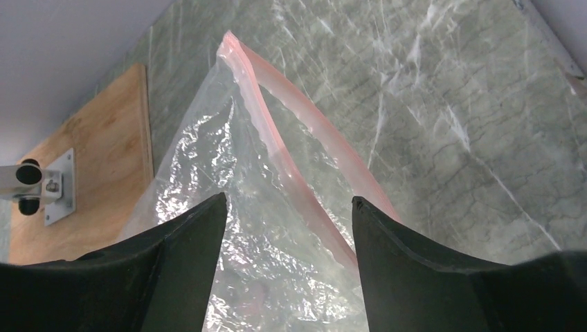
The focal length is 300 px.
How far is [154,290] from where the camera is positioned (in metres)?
0.08

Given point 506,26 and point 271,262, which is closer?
point 506,26

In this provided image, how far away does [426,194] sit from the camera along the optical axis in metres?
0.19

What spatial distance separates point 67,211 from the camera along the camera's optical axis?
1.428 ft

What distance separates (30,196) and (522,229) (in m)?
0.56

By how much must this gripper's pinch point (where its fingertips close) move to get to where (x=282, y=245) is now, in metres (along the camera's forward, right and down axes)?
(0.092, -0.007, 0.046)

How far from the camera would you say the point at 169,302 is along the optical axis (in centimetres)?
8.6

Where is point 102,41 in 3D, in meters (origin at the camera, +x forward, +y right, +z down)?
(0.407, -0.270, -0.168)

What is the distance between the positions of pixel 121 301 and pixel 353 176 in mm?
178

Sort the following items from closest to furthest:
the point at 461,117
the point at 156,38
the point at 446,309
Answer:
the point at 446,309
the point at 461,117
the point at 156,38

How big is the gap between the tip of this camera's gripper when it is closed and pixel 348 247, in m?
0.09

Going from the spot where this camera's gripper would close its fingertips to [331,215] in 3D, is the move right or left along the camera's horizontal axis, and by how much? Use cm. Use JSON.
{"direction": "right", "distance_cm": 3.1}

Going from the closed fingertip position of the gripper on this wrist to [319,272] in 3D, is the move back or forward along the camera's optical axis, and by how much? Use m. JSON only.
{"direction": "forward", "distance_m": 0.073}

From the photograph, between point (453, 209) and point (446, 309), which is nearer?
point (446, 309)

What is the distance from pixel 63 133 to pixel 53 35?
0.538 ft

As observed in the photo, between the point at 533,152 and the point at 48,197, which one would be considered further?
the point at 48,197

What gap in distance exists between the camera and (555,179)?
0.524 ft

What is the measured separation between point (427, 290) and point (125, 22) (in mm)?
467

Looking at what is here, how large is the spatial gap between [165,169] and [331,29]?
231mm

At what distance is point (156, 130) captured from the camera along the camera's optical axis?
1.191 feet

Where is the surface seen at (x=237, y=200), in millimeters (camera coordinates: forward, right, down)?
(271, -56, 32)

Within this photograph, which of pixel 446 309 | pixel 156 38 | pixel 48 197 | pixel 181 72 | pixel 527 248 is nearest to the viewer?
pixel 446 309

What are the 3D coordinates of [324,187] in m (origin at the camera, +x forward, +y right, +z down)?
(0.234, 0.020, 0.017)

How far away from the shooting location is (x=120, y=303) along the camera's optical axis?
6.3 centimetres

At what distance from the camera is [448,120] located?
192mm

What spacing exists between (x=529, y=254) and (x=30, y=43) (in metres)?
0.56

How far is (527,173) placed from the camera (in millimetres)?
167
